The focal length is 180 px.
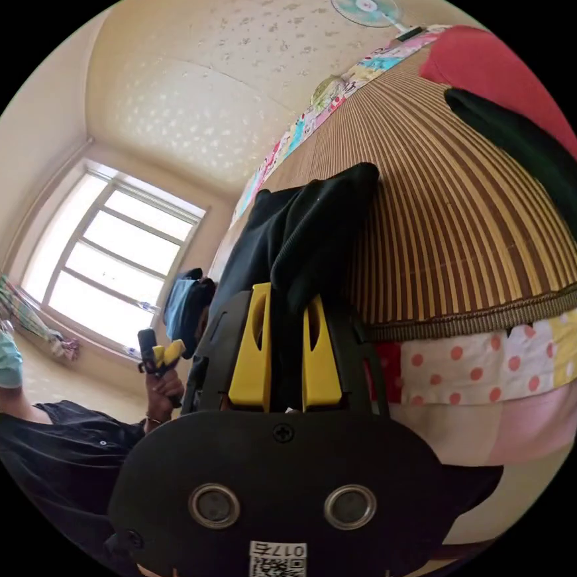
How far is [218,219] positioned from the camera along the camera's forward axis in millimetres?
2318

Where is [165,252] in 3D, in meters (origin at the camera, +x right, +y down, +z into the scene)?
(-1.579, -0.470, 2.046)

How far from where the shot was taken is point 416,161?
0.22 m

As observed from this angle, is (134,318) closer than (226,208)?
Yes

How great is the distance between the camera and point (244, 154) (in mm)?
1738

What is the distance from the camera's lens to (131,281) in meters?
1.75

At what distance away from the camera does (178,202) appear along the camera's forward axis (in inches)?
82.48

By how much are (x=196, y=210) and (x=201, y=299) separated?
6.283ft

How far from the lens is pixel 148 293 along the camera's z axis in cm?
185.3

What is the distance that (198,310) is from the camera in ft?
2.91

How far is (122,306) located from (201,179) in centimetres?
192.7

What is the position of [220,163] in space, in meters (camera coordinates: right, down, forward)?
(-0.807, -1.522, 1.881)

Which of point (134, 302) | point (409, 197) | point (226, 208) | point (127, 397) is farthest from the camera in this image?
point (226, 208)

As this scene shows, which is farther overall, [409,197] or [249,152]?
[249,152]

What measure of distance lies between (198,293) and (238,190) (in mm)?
1931

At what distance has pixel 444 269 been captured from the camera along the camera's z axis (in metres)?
0.15

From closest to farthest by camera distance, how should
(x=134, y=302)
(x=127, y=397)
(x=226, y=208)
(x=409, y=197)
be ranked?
(x=409, y=197) → (x=127, y=397) → (x=134, y=302) → (x=226, y=208)

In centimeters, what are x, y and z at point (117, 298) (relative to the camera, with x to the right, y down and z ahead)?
(-201.3, 10.4, 161.7)

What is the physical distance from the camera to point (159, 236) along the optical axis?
6.617 feet

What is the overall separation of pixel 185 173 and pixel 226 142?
0.85 m

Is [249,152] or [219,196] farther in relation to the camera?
[219,196]

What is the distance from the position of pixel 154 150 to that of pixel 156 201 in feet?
2.34

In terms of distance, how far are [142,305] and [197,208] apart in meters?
1.43
